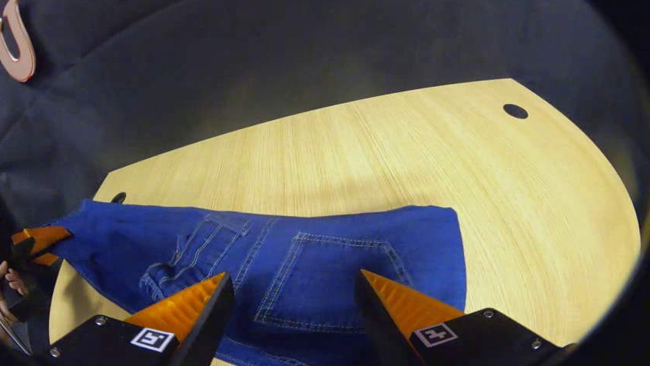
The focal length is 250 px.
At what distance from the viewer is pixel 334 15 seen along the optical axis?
31.4cm

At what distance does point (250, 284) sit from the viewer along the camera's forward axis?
226 mm

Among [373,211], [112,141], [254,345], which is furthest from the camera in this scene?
[112,141]

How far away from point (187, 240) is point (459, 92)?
598 millimetres

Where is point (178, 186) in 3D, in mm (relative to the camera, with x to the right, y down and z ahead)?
(-293, 10, 435)

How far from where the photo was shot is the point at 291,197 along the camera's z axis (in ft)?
1.188

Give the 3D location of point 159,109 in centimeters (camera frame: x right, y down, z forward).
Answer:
(-33.7, -17.3, 40.5)

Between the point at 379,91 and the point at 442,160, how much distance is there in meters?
0.225

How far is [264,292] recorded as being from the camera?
0.217 meters

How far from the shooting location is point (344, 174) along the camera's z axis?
37.0cm

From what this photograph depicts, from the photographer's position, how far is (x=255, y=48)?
0.345m

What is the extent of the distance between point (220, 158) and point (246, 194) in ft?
0.446

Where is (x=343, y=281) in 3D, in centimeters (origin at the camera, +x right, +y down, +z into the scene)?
(2.1, 10.5, 21.8)

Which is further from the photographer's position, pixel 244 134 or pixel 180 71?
pixel 244 134

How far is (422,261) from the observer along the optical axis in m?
0.216

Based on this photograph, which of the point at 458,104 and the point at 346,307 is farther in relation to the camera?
the point at 458,104

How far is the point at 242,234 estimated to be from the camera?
0.287 meters

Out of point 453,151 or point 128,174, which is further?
point 128,174

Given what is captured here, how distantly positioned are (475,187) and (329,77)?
33.3 centimetres

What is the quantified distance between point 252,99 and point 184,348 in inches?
18.43

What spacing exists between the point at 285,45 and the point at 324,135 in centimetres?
19.6

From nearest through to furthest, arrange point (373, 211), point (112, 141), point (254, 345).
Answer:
1. point (254, 345)
2. point (373, 211)
3. point (112, 141)

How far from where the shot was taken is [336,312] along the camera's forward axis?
194 mm
